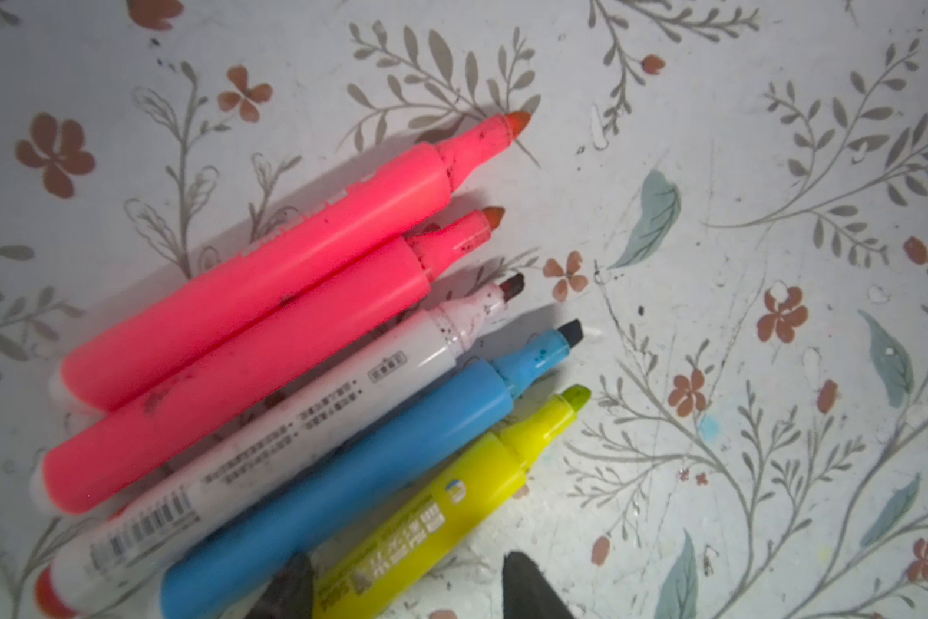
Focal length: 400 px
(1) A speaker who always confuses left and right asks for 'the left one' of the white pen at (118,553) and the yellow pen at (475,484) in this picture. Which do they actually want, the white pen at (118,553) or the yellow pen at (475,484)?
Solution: The yellow pen
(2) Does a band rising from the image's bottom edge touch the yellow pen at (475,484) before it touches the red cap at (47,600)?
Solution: No
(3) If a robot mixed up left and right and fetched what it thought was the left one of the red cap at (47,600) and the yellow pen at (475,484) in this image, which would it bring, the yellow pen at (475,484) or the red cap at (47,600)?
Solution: The yellow pen
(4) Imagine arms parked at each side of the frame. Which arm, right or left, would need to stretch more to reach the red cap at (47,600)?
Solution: Right
